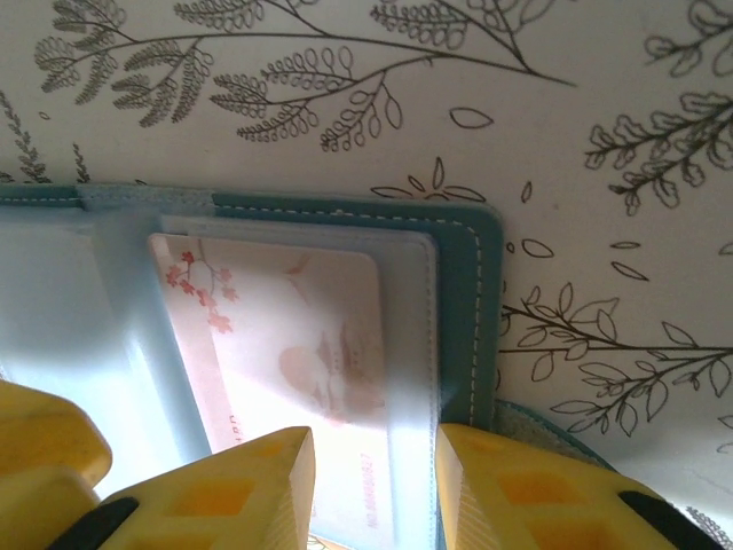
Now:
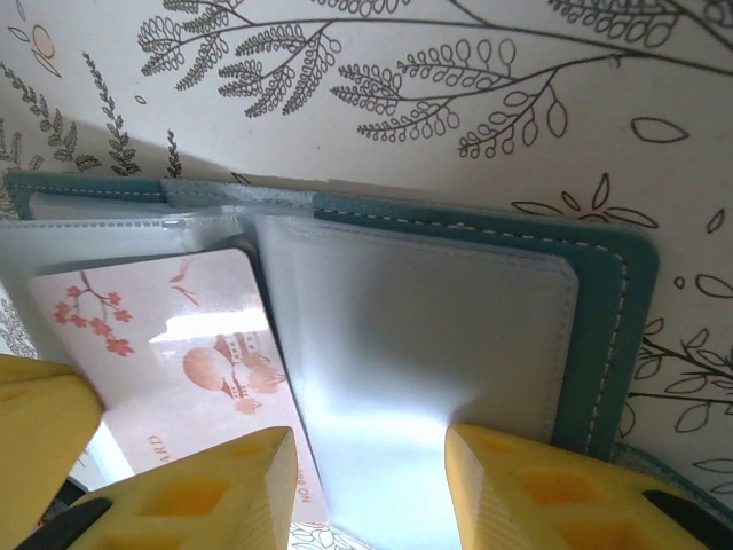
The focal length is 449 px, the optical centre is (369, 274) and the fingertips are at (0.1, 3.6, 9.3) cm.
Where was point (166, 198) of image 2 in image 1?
[82, 203]
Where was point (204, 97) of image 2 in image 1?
[102, 111]
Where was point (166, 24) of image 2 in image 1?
[59, 44]
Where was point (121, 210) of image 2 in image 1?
[39, 217]
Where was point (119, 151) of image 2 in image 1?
[30, 166]
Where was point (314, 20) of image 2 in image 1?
[187, 36]
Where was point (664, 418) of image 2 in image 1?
[522, 370]
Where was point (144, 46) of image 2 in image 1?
[41, 65]
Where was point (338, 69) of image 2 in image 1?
[213, 79]
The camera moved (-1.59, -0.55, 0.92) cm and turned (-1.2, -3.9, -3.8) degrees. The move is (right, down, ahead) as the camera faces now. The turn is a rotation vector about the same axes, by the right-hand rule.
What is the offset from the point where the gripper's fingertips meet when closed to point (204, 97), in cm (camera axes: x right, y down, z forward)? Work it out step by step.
In image 1: (102, 111)
Lens distortion: small
Without the rotation = (102, 111) rotated by (1.2, 3.9, 3.8) degrees = (151, 90)
Shift in x = 151 - 204 = -53 px
Pixels from centre = 151 - 369 = -218 px
Depth = (focal length · move right - pixels from centre · move ahead) / shift = (449 · (-1.59) - (-218) · 0.92) / (-53) = (-713.91 - (-200.56)) / (-53) = -513.35 / (-53) = 9.7 cm
Right of the camera = (x - centre x) · depth / focal length = (204 - 369) · 9.7 / 449 = -3.6 cm
Down from the camera = (y - centre y) · depth / focal length = (97 - 274) · 9.7 / 449 = -3.8 cm
Offset = (right, down, depth) - fingertips = (-3.6, -3.8, 9.7) - (0.1, 3.6, 9.3) = (-3.7, -7.4, 0.4) cm
If I closed now, would that point be between the fingertips? no
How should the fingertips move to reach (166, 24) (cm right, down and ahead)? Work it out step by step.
In image 1: (59, 44)
Lens distortion: small
Without the rotation = (59, 44) rotated by (1.2, 3.9, 3.8) degrees = (114, 23)
Shift in x = 114 - 166 = -52 px
Pixels from centre = 114 - 369 = -255 px
Depth = (focal length · move right - pixels from centre · move ahead) / shift = (449 · (-1.59) - (-255) · 0.92) / (-52) = (-713.91 - (-234.6)) / (-52) = -479.31 / (-52) = 9.2 cm
Right of the camera = (x - centre x) · depth / focal length = (166 - 369) · 9.2 / 449 = -4.2 cm
Down from the camera = (y - centre y) · depth / focal length = (24 - 274) · 9.2 / 449 = -5.1 cm
Offset = (right, down, depth) - fingertips = (-4.2, -5.1, 9.2) - (0.1, 3.6, 9.3) = (-4.3, -8.7, -0.1) cm
If I closed now, would that point be between the fingertips? no
